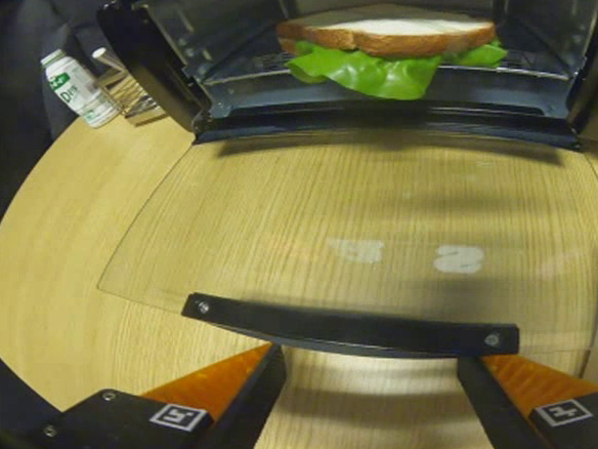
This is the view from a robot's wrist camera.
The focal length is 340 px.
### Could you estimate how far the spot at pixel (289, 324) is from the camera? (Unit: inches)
5.6 in.

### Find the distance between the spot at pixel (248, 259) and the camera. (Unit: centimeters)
22.2 cm.

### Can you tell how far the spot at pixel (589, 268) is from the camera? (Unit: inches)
5.5 in.

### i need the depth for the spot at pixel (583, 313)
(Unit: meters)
0.126 m.

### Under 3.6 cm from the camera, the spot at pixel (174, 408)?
No.

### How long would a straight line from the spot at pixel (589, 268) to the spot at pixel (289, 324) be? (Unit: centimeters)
17.2 cm.

